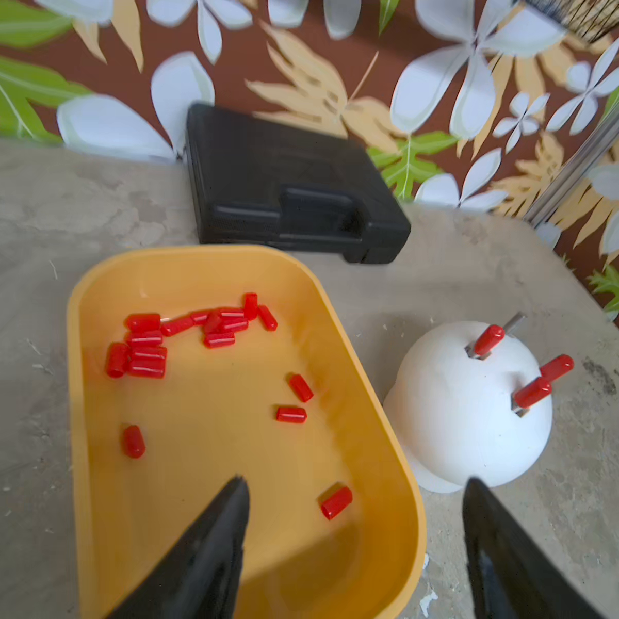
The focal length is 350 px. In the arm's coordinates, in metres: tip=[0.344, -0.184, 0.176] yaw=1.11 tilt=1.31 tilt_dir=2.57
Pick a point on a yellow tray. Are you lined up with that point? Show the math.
Yellow tray: at (319, 568)
Going straight down, the gripper lands at: (252, 604)
Gap right in the picture: about 0.038 m
Gap up in the picture: about 0.019 m
Picture right, in the arm's axes = (cos(yaw), sin(yaw)) = (cos(1.11), sin(1.11)) = (0.445, 0.896)
Picture up, in the arm's axes = (-sin(yaw), cos(yaw)) = (-0.896, 0.445)
Move = gap right * picture right + gap up * picture up = 0.038 * (0.445, 0.896) + 0.019 * (-0.896, 0.445) = (0.000, 0.043) m
Target = tip + move = (0.344, -0.184) + (0.000, 0.043) = (0.344, -0.141) m
Distance to move = sqrt(0.000^2 + 0.043^2) = 0.043 m
Lined up (within 0.02 m)? 0.043 >= 0.02, so no
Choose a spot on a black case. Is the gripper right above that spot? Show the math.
Black case: at (288, 188)
Going straight down, the gripper lands at: (252, 604)
Gap right in the picture: about -0.046 m (as if seen from straight overhead; perspective puts the point's pixel right of the landing spot)
Gap up in the picture: about 0.303 m
Picture right, in the arm's axes = (cos(yaw), sin(yaw)) = (cos(1.11), sin(1.11)) = (0.445, 0.896)
Picture up, in the arm's axes = (-sin(yaw), cos(yaw)) = (-0.896, 0.445)
Move = gap right * picture right + gap up * picture up = -0.046 * (0.445, 0.896) + 0.303 * (-0.896, 0.445) = (-0.292, 0.094) m
Target = tip + move = (0.344, -0.184) + (-0.292, 0.094) = (0.052, -0.090) m
Distance to move = sqrt((-0.292)^2 + 0.094^2) = 0.307 m
Lined up (within 0.02 m)? 0.307 >= 0.02, so no
